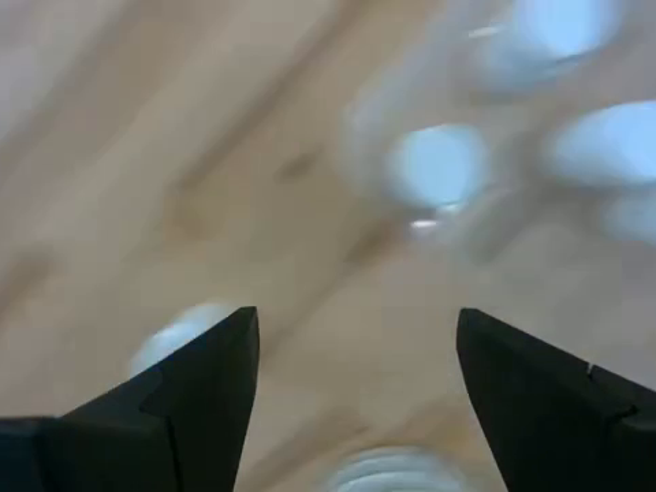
> Checking alignment with the white cap near (638, 142): does the arm go left or right?
Right.
> In the wrist camera's image, what's the vertical gap between the white cap near (638, 142) and the gripper's pointing direction? [mm] No need to be exact.
31 mm up.
> From the fingertips, how far forward (along the gripper axis) is the white cap near (638, 142)? [mm] No need to be exact.
Approx. 128 mm.
